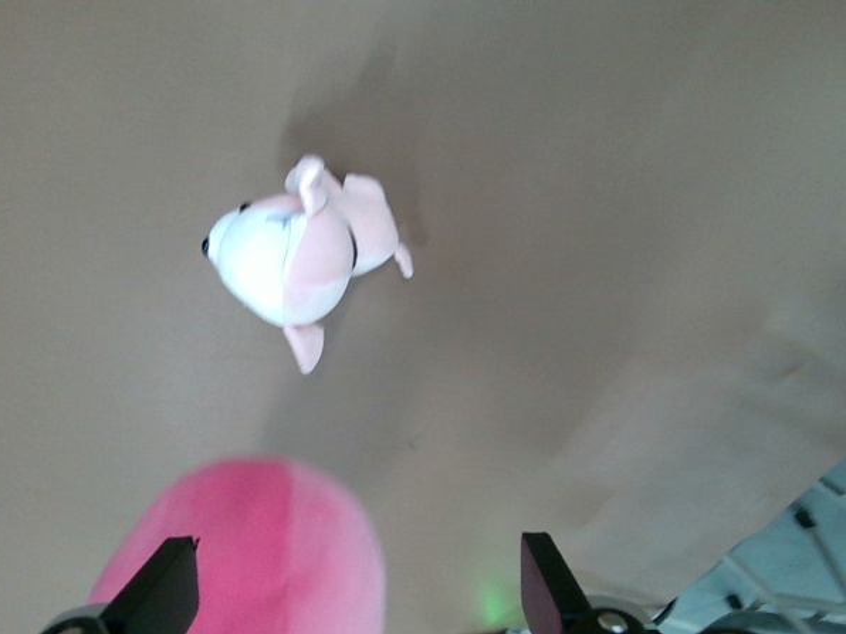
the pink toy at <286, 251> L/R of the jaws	left
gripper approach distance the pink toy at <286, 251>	25.4 cm
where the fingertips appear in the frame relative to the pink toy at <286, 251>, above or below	below
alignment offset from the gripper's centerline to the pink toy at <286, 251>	left: 6.7 cm, then up: 9.8 cm
